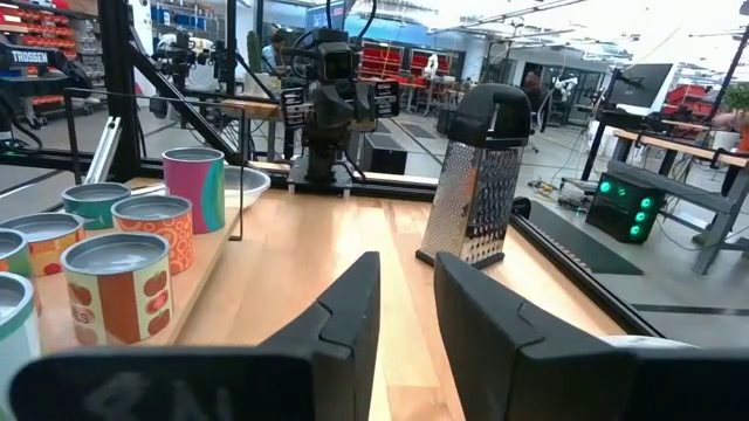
Prompt: What distance is the small teal can at (89, 199) from the camera at? Roughly is fine.
Response: From where the picture was taken, the small teal can at (89, 199) is about 417 mm away.

Prompt: Does reaching the small teal can at (89, 199) mean moving the hand left or right?
Response: Aligning the TCP with the small teal can at (89, 199) requires a shift to the left.

